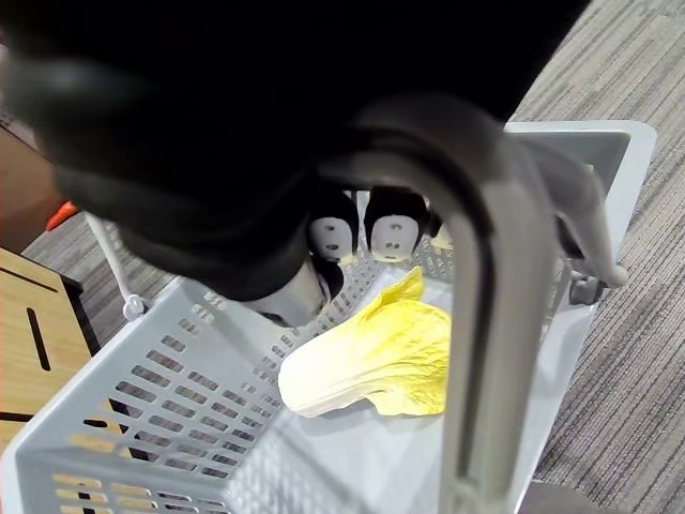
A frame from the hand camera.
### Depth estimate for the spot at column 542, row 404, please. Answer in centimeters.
14.0

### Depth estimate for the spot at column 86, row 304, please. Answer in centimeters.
85.6

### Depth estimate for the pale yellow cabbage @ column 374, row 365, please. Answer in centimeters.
28.3

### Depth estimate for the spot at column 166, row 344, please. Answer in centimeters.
24.1

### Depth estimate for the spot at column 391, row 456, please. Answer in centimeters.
29.3

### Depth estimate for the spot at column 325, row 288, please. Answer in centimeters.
10.2

